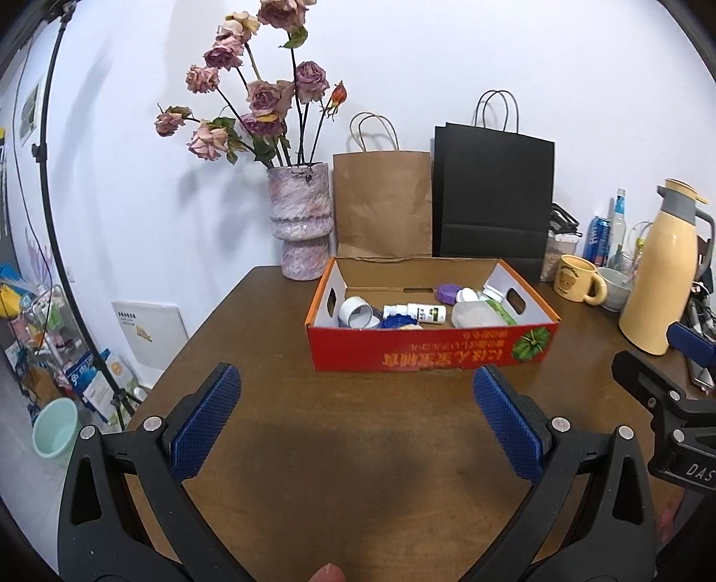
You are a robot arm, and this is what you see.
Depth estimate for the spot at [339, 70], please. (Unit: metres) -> about 0.466 metres
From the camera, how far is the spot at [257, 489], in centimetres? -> about 18.3 centimetres
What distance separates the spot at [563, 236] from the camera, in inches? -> about 18.7 inches
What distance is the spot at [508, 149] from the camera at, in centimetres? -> about 42.7 centimetres
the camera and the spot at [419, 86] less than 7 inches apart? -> nope
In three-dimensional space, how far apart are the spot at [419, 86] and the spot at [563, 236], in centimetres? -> about 45.3 centimetres
